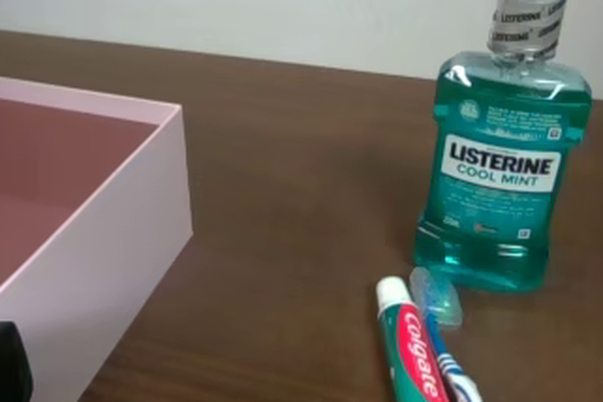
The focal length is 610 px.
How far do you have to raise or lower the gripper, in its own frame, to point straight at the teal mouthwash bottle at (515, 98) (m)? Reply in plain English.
Move 0.038 metres down.

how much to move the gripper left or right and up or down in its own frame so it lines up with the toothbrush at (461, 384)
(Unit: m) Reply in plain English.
In the gripper's own frame, pointing the fingers straight at the toothbrush at (461, 384) calls for a shift of 0.064 metres to the right and 0.151 metres down.

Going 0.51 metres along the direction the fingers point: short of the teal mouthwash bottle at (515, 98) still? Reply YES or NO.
NO

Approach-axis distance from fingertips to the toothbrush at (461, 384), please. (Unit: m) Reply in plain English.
The toothbrush at (461, 384) is 0.135 metres ahead.

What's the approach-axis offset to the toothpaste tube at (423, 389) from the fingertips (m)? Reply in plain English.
0.128 metres along the approach axis.

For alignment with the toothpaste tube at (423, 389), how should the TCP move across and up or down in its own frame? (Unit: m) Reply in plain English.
The gripper should go 0.046 metres to the right and 0.147 metres down.

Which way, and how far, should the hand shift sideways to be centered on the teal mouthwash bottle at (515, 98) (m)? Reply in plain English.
It's 0.094 metres to the right.

